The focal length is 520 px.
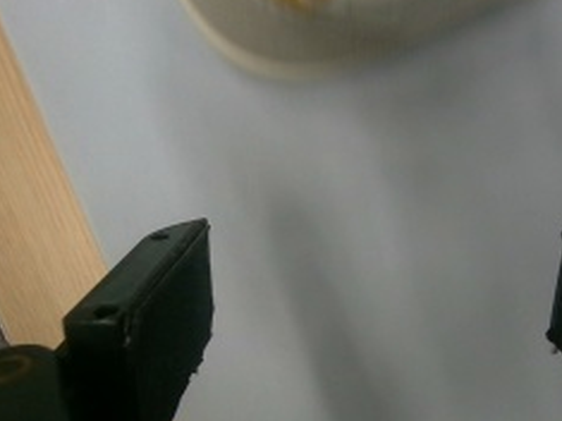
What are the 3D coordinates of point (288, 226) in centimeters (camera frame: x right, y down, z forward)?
(0.2, 0.5, 15.2)

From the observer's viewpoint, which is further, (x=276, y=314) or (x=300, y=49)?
(x=276, y=314)

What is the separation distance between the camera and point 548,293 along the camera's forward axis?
0.499ft

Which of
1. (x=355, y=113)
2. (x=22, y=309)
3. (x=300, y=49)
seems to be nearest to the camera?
(x=300, y=49)

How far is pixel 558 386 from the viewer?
154 millimetres

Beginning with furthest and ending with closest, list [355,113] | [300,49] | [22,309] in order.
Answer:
[22,309]
[355,113]
[300,49]

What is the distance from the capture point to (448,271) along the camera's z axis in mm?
152

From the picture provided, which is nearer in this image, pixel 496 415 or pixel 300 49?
pixel 300 49

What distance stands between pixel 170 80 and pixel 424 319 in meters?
0.101

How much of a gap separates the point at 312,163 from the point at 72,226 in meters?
0.076

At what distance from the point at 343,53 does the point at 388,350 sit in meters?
0.087

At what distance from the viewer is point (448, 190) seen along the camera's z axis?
0.150 meters

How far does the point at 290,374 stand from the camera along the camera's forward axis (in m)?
0.156

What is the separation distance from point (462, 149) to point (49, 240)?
0.420ft

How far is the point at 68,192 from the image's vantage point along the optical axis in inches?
6.45

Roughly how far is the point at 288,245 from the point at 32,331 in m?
0.086

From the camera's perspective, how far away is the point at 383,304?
0.154m

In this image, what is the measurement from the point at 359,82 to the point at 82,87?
7.8 cm

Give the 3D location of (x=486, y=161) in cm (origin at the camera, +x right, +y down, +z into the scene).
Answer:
(6.1, -1.4, 14.9)

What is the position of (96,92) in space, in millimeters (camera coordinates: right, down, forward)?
(-51, -33, 152)

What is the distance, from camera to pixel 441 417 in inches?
6.14

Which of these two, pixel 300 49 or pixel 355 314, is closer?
pixel 300 49

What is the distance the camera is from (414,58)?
0.481ft
